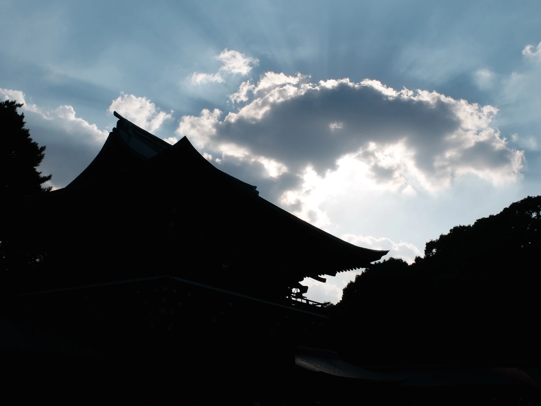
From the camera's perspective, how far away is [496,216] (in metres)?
41.7

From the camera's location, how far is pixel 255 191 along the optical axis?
2164 cm

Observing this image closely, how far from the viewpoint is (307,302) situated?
19122mm

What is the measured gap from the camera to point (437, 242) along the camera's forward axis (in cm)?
4553

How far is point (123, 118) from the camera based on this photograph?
66.9 ft

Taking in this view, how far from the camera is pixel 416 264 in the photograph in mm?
44581

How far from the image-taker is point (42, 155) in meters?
35.5

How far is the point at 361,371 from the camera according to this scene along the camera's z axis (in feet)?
87.8
